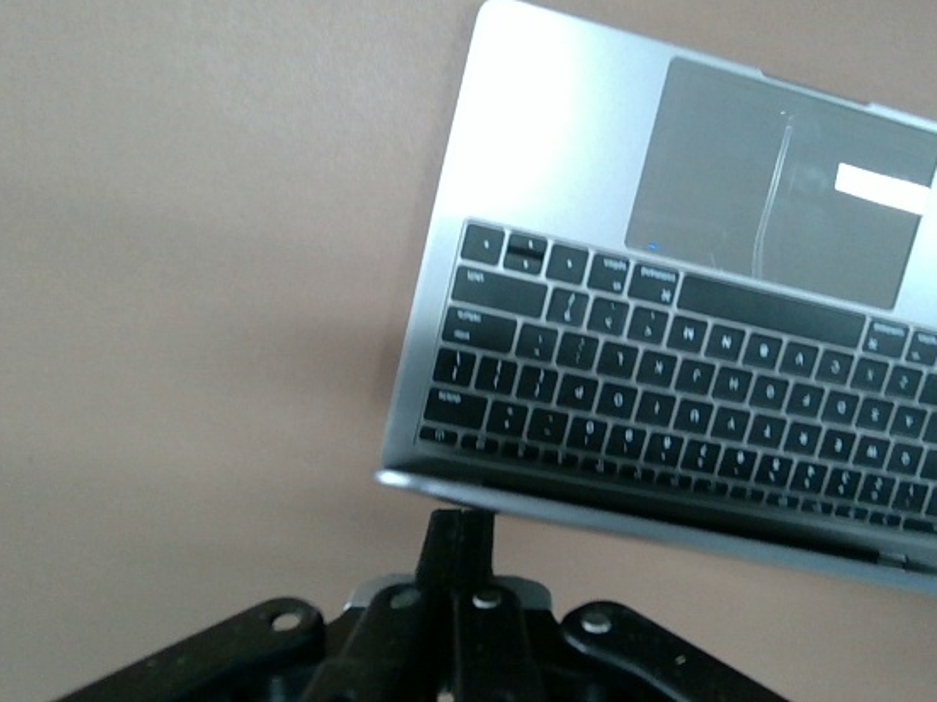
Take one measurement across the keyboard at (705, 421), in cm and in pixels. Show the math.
Actual size ≈ 10.5 cm
Endpoints: (687, 500), (738, 285)
Size in the image = sqrt((738 - 687)^2 + (500 - 285)^2) = 221 px
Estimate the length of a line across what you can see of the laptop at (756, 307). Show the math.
Actual size ≈ 21.7 cm
Endpoints: (707, 547), (802, 88)
Size in the image = sqrt((802 - 707)^2 + (547 - 88)^2) = 469 px
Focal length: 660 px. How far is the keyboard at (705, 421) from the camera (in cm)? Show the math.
Depth = focal length * actual size / size in the image = 660 * 10.5 / 221 = 31.4 cm
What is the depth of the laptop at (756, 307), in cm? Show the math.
Depth = focal length * actual size / size in the image = 660 * 21.7 / 469 = 30.5 cm
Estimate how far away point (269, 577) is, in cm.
30.3
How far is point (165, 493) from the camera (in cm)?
29.2
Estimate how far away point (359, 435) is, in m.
0.297
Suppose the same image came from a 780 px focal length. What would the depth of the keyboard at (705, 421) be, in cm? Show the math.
Depth = focal length * actual size / size in the image = 780 * 10.5 / 221 = 37.1 cm
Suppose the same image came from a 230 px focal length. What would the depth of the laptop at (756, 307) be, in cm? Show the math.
Depth = focal length * actual size / size in the image = 230 * 21.7 / 469 = 10.6 cm
